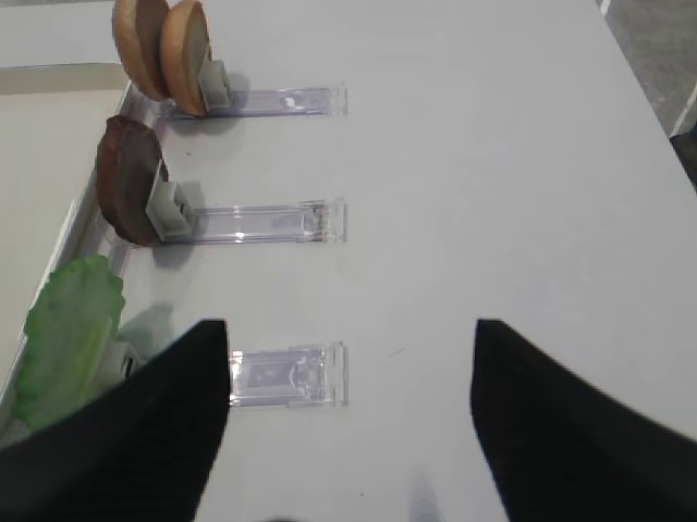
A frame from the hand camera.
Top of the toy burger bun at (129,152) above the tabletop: 0.094 metres
